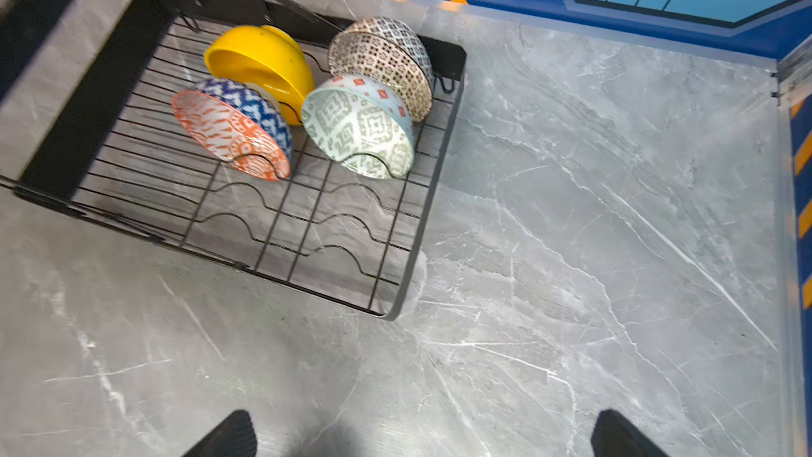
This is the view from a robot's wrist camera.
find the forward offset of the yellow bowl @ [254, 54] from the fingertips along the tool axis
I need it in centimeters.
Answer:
29.5 centimeters.
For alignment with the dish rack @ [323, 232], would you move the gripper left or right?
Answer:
Left.
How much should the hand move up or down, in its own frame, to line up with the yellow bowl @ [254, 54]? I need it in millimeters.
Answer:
Up 89 millimeters.
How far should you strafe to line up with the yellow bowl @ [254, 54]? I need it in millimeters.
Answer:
Left 161 millimeters.
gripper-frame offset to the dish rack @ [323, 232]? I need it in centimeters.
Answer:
Left 11.5 centimeters, then down 7.9 centimeters, then forward 28.0 centimeters.
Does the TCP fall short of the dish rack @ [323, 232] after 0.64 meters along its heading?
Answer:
No.
